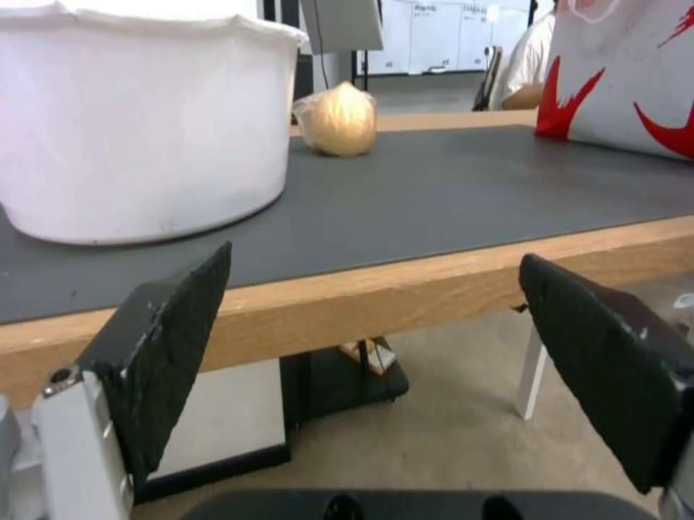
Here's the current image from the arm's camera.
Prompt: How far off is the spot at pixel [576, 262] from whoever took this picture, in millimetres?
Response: 206

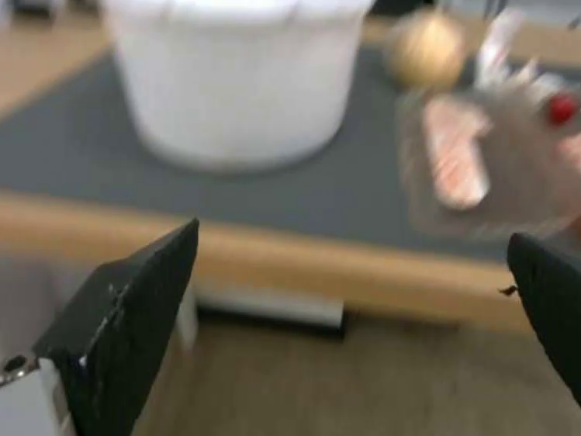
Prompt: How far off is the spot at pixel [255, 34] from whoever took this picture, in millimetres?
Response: 238

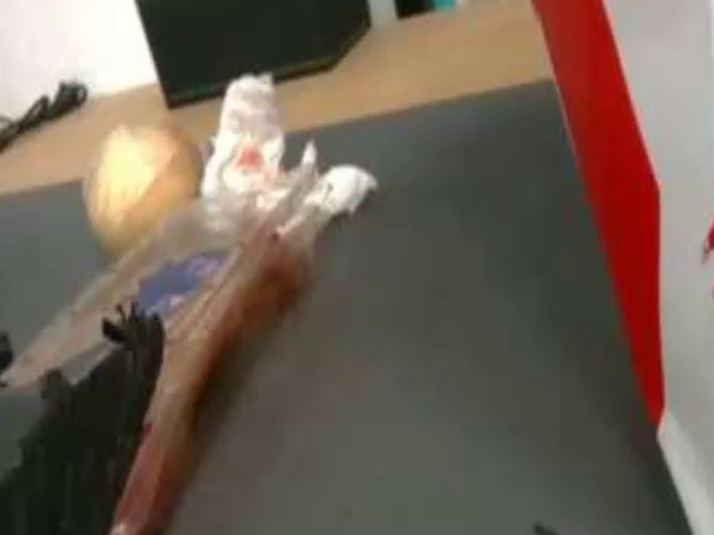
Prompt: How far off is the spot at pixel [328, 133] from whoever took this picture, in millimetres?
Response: 568

